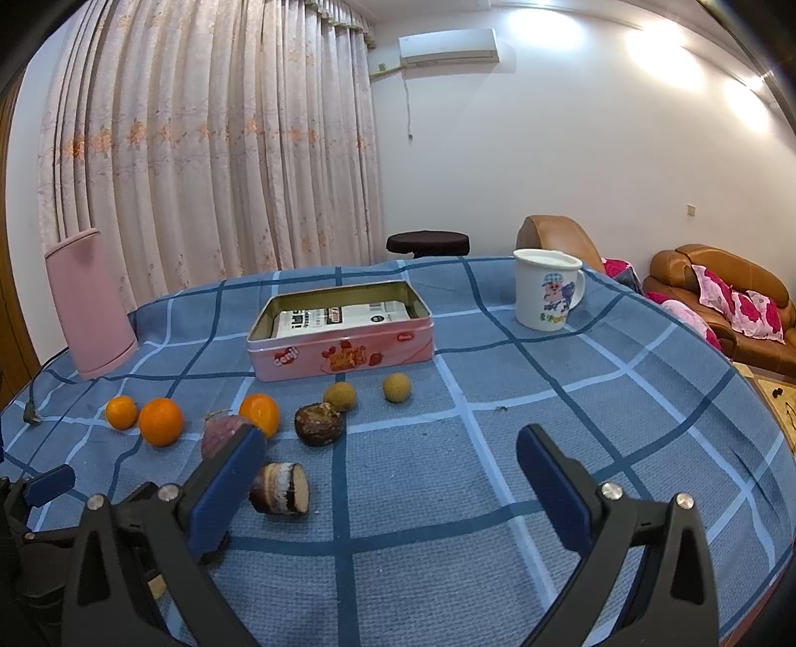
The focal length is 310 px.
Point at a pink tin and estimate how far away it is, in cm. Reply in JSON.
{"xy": [393, 342], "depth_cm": 31.3}
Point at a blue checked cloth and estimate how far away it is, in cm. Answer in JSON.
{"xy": [424, 540], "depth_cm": 14.9}
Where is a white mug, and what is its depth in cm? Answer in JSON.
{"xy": [551, 281], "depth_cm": 33.9}
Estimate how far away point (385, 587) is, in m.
0.12
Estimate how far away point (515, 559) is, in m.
0.13
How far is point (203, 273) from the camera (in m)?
1.16
